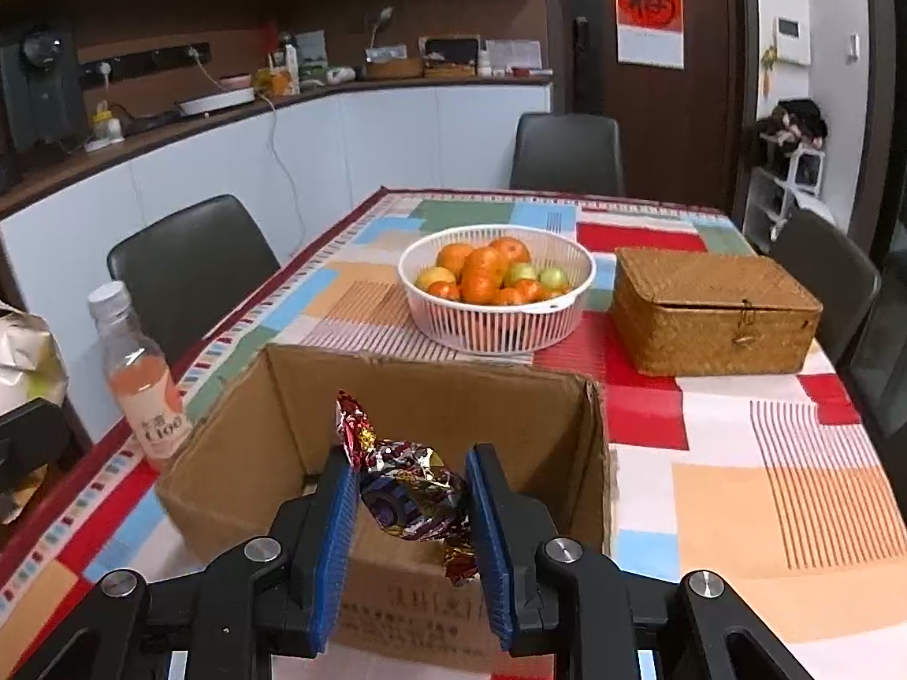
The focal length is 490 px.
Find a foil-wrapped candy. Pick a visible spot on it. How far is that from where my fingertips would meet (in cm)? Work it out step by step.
Where the fingertips would meet: pixel (415, 462), depth ~ 12.9 cm
Foil-wrapped candy: pixel (409, 483), depth ~ 11.0 cm
Forward = object depth - fingertip depth = 11.0 - 12.9 = -1.9 cm
Right of the fingertips ~ -0.2 cm
Down from the fingertips ~ 0.0 cm
Straight-line distance = sqrt(forward**2 + right**2 + down**2) = sqrt((-1.9)**2 + (-0.2)**2 + 0.0**2) = 1.9 cm
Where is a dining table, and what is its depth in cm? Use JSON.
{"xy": [799, 495], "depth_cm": 32.5}
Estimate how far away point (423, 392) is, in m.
0.319
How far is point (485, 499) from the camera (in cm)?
9.6
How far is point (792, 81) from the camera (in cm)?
147.2
